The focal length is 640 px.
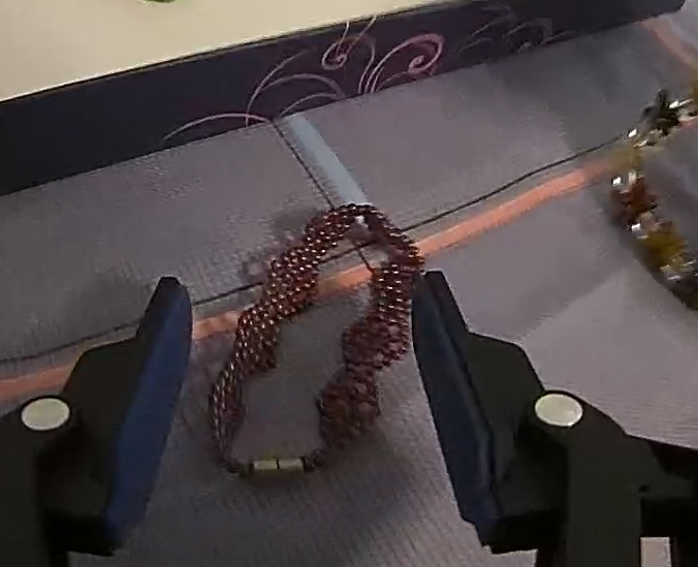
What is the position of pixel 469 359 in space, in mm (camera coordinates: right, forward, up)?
(18, 96, -12)

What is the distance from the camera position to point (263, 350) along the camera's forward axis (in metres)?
0.137

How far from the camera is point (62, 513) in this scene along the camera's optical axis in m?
0.068

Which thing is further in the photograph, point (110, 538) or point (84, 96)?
point (84, 96)

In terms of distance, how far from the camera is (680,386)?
148 mm

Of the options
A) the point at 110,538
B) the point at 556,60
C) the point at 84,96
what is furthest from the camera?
the point at 556,60

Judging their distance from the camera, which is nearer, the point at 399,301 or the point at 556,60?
the point at 399,301

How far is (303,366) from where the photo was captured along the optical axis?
13.7 centimetres

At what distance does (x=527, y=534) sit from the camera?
75 mm

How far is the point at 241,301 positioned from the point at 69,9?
0.114m

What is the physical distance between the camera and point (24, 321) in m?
0.129

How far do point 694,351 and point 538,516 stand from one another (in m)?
0.106

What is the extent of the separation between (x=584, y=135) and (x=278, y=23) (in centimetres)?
10.4

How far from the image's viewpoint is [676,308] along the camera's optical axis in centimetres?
16.0

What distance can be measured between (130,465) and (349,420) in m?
0.061

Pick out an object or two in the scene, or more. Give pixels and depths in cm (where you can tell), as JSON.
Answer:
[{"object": "dark red beaded bracelet", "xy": [315, 352]}, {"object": "navy tray box", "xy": [189, 95], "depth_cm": 14.3}]

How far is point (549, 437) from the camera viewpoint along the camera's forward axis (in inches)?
3.13

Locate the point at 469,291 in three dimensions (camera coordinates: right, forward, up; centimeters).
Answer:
(2.9, 15.4, -0.3)
